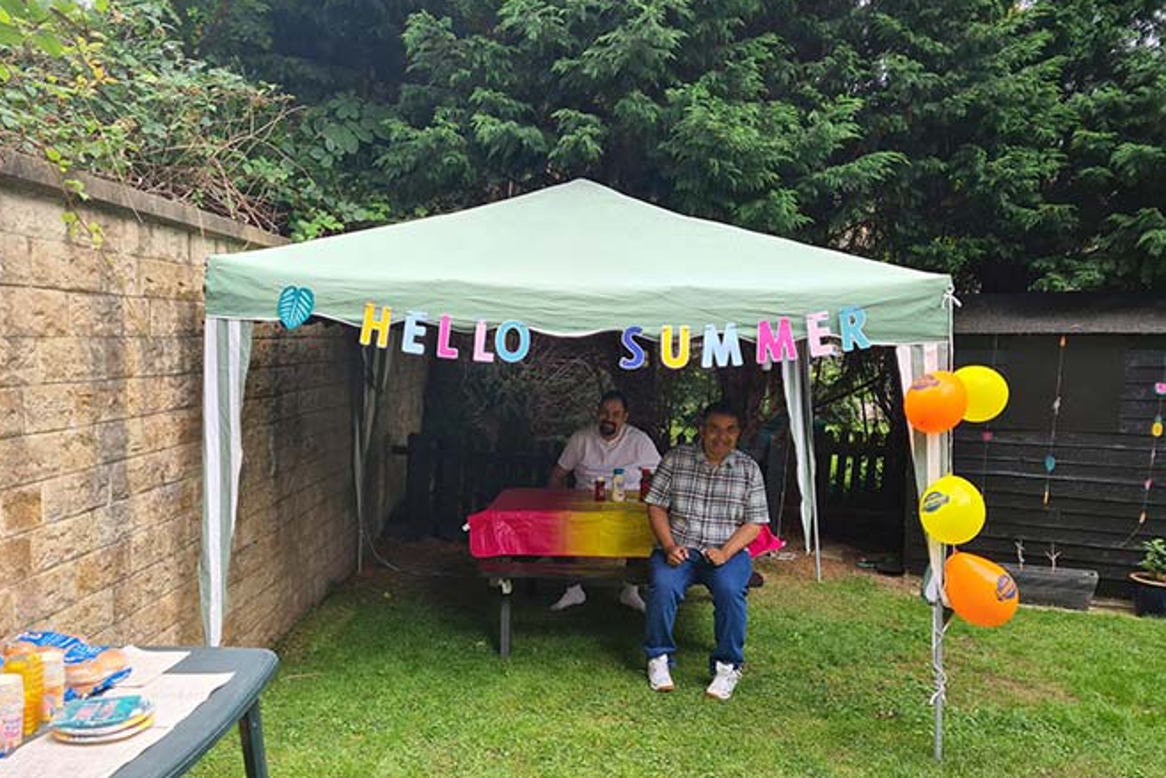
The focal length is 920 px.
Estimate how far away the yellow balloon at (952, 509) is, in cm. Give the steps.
Edge pixels: (951, 474), (951, 546)
Actual span ≈ 26.7 cm
Span in pixels = 546 − 474 = 72 px
Depth = focal length × actual span ÷ span in pixels = 920 × 26.7 ÷ 72 = 341.2 cm
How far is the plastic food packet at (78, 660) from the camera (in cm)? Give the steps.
Edge pixels: (15, 640), (129, 673)
Actual span ≈ 30.4 cm
Span in pixels = √((129 − 15)² + (673 − 640)²) = 119 px
Depth = focal length × actual span ÷ span in pixels = 920 × 30.4 ÷ 119 = 235.0 cm
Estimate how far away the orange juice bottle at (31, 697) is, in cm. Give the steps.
Edge pixels: (15, 654), (37, 731)
Actual span ≈ 18.5 cm
Span in pixels = √((37 − 15)² + (731 − 654)²) = 80 px
Depth = focal length × actual span ÷ span in pixels = 920 × 18.5 ÷ 80 = 212.8 cm
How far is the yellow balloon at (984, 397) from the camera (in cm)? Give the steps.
Edge pixels: (981, 365), (981, 423)
Actual span ≈ 22.5 cm
Span in pixels = 423 − 365 = 58 px
Depth = focal length × actual span ÷ span in pixels = 920 × 22.5 ÷ 58 = 356.9 cm
